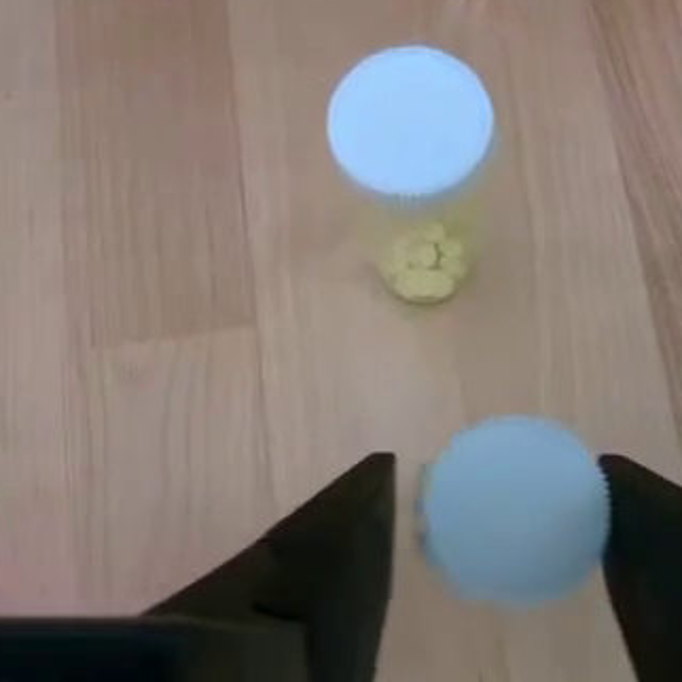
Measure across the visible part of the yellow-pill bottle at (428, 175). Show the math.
Real span ≈ 2.1 cm
Opposite edges: (346, 175), (479, 175)
Span in the image = 479 - 346 = 133 px
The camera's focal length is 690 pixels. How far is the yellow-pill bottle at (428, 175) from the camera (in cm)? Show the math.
Depth = focal length · real span / span in the image = 690 · 2.1 / 133 = 10.9 cm
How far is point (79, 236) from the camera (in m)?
0.17
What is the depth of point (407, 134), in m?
0.11
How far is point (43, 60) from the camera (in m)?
0.18
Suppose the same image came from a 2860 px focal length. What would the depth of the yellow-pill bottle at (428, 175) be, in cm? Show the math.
Depth = focal length · real span / span in the image = 2860 · 2.1 / 133 = 45.2 cm
